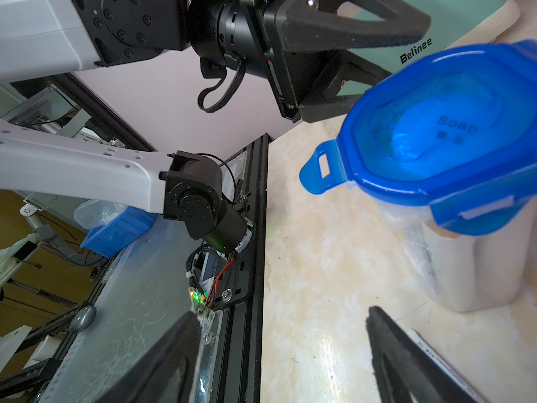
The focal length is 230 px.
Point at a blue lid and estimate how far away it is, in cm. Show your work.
Position in the image: (446, 139)
Endpoints: (431, 210), (477, 45)
Apparent size = sqrt((477 - 431)^2 + (210 - 45)^2) = 171 px
Actual size ≈ 7.7 cm
Distance from the camera = focal length * actual size / apparent size = 230 * 7.7 / 171 = 10.4 cm
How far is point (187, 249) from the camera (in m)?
0.470
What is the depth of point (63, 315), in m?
0.557
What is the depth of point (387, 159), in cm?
10.3
